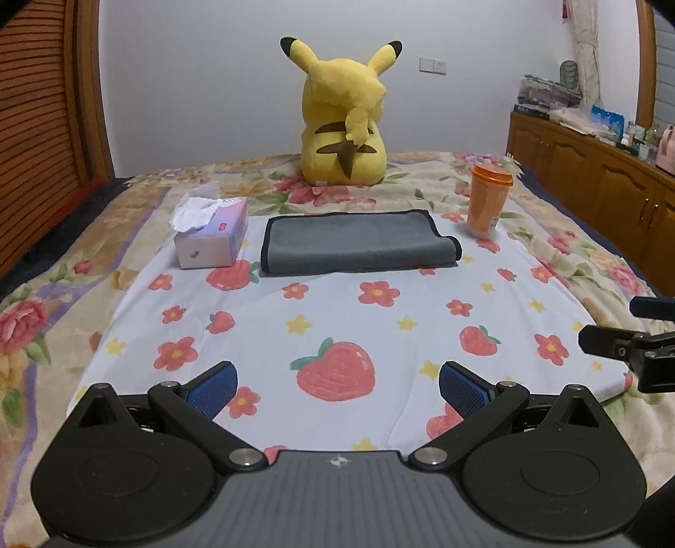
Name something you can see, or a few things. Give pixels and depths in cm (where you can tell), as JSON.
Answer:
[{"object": "bed", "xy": [51, 304]}, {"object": "sheet", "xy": [337, 320], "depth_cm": 36.3}]

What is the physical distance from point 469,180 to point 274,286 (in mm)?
775

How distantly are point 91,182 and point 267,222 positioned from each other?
645 mm

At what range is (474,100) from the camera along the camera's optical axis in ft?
5.090

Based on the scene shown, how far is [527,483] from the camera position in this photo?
0.045 m

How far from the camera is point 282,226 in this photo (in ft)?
1.736

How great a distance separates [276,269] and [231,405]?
211 millimetres

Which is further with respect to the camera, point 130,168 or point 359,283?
point 130,168

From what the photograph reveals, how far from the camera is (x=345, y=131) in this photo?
2.355 ft

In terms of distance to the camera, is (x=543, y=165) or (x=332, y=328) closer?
(x=332, y=328)

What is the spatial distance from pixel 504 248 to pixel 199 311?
1.694ft

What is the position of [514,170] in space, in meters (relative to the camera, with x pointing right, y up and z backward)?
(0.649, 0.452, -0.982)

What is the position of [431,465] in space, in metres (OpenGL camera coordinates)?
(0.019, -0.036, -0.056)

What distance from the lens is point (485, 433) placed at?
6.6 cm

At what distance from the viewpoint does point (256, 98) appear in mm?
1429

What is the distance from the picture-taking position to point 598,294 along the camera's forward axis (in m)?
0.435

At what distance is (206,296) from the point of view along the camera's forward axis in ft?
1.274
